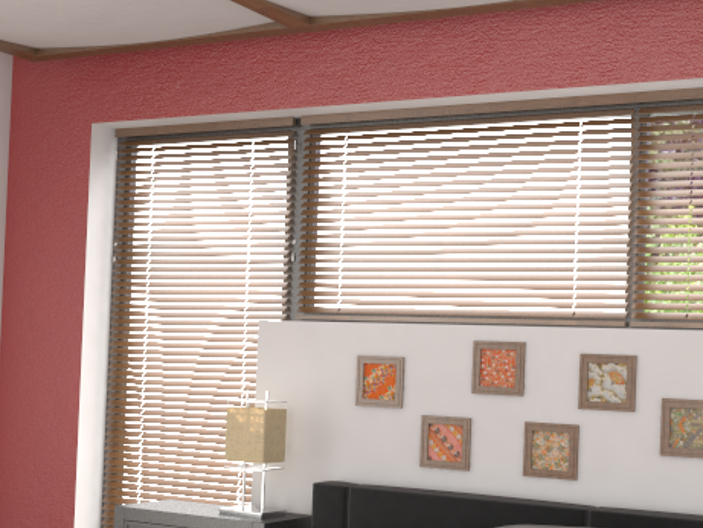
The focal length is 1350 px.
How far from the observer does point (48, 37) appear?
5616mm

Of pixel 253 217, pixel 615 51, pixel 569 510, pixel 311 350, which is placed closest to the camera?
pixel 569 510

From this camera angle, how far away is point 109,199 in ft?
20.8

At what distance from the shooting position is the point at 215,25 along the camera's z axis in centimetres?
544

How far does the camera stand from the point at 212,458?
598 centimetres

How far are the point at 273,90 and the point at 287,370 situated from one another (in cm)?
120

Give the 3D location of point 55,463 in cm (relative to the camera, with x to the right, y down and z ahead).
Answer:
(-138, 93, 617)

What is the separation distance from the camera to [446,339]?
207 inches

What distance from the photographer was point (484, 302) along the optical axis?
550cm

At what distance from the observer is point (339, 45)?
18.6ft

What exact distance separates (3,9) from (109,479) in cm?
229

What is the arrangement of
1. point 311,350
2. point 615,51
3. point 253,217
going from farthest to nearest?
point 253,217 > point 311,350 > point 615,51

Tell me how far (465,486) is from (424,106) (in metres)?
1.57

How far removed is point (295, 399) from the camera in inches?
217

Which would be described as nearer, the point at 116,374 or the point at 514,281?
the point at 514,281

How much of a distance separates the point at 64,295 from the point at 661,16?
2885 mm

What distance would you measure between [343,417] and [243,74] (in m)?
1.57

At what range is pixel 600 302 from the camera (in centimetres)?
530

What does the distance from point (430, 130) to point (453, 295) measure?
2.27 feet

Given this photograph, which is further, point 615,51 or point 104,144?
point 104,144

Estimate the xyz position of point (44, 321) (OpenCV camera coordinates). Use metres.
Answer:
(-1.44, 0.27, 6.26)

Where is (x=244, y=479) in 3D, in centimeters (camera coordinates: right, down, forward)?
(-42, 86, 534)
